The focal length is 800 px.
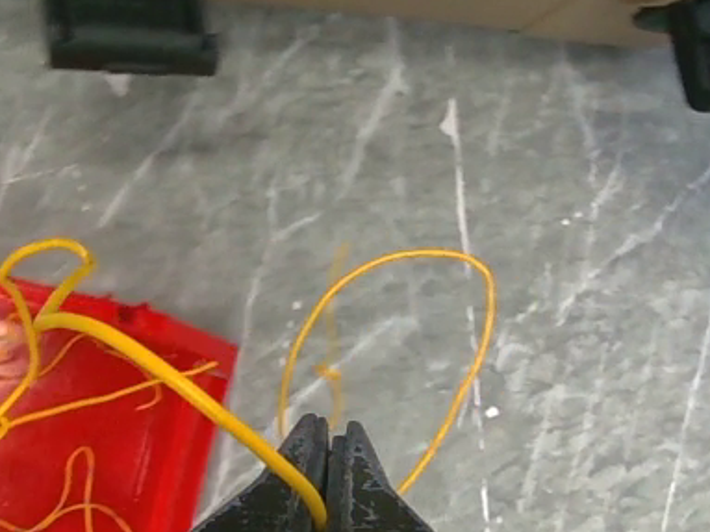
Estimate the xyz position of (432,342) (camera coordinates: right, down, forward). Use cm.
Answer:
(4.3, 4.2, 43.7)

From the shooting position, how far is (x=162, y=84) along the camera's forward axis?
39.8 cm

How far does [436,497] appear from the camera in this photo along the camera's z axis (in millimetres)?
427

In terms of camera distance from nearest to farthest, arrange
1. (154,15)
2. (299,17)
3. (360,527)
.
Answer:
1. (360,527)
2. (154,15)
3. (299,17)

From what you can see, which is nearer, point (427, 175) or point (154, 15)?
point (154, 15)

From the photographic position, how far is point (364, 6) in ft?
1.39

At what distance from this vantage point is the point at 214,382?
354 millimetres

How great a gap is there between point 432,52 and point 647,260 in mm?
185

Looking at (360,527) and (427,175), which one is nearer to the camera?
(360,527)

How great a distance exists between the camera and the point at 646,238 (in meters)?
0.50

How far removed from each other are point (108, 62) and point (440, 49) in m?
0.25

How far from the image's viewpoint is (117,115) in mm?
389

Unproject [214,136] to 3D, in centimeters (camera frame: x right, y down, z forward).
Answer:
(-6.9, -6.3, 40.5)

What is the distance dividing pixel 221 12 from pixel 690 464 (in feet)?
1.26

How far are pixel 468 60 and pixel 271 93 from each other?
11.9 cm

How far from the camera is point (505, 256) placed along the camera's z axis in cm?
45.9

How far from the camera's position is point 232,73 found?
16.22 inches

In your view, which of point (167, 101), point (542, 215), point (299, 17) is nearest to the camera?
point (167, 101)

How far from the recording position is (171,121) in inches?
15.66

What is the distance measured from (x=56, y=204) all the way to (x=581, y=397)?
1.006 feet

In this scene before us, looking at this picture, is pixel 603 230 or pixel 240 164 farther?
pixel 603 230

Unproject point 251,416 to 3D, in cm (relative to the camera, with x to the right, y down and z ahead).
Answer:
(-5.2, 7.5, 39.6)

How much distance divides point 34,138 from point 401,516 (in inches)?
12.96
